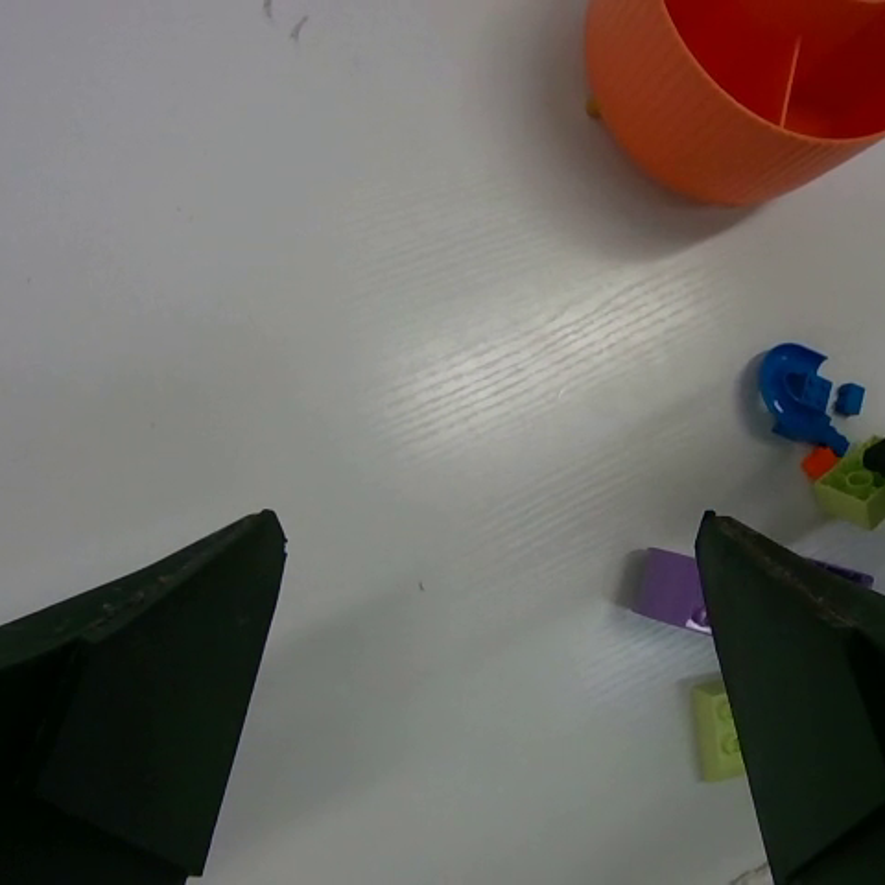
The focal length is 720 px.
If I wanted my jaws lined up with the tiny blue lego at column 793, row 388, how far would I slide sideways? Roughly 15.1 centimeters right for the tiny blue lego at column 793, row 388.
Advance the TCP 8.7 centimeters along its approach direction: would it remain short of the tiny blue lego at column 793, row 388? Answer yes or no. Yes.
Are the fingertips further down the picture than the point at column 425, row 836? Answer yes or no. No.
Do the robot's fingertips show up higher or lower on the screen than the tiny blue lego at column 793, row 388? The robot's fingertips are lower in the image.
